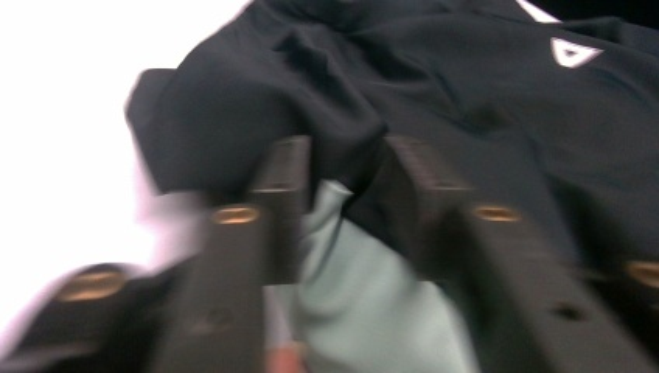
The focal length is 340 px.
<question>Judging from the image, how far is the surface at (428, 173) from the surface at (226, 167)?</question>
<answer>About 8.9 centimeters</answer>
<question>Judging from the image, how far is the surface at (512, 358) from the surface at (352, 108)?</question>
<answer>About 14.2 centimeters</answer>
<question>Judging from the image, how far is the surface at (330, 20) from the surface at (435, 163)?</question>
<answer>About 16.7 centimeters</answer>
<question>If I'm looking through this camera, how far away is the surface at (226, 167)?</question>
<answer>About 14.6 centimeters</answer>
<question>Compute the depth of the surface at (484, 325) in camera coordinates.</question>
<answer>About 6.5 centimeters</answer>
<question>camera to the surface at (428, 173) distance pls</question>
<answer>About 9.4 centimeters</answer>
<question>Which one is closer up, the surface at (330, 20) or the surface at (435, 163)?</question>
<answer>The surface at (435, 163)</answer>
